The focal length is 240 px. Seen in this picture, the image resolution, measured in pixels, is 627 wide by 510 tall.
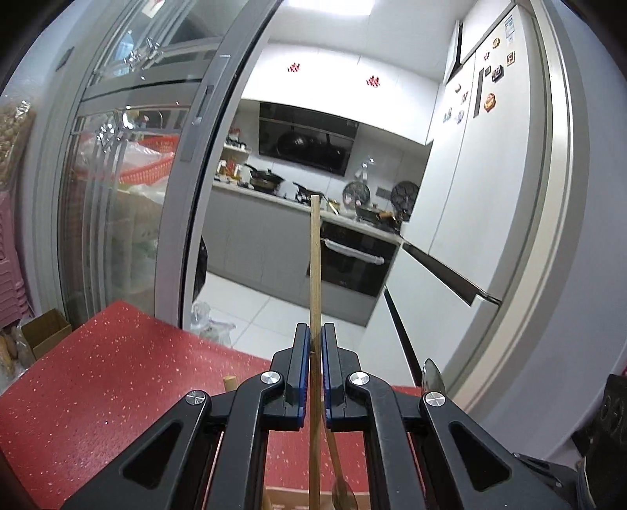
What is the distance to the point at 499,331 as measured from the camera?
0.351 m

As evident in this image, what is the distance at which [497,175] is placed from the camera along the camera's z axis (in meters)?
0.465

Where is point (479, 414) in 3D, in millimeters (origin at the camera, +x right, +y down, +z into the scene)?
(336, 300, 344)

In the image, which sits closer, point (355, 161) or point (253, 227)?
point (253, 227)

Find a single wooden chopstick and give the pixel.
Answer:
(315, 266)

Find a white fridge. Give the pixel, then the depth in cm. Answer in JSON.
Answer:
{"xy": [490, 196], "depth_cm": 49.4}

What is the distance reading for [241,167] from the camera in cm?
214.5

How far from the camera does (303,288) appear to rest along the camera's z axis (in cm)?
192.0

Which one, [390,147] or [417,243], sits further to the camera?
[390,147]

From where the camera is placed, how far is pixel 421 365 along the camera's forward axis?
61.3 centimetres

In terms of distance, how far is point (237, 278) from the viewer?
1980 mm

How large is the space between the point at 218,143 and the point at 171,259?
236 millimetres

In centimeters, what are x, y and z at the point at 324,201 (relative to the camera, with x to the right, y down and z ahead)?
(6.9, -57.2, 203.4)

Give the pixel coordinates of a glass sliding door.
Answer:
(117, 196)

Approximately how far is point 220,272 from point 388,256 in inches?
55.42

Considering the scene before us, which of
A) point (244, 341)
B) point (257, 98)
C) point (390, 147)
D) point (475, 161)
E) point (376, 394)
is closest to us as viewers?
point (376, 394)

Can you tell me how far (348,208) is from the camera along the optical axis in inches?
85.69

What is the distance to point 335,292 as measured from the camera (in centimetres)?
189.5

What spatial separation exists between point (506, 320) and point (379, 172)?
79.72 inches

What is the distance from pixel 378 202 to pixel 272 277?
1.181 m
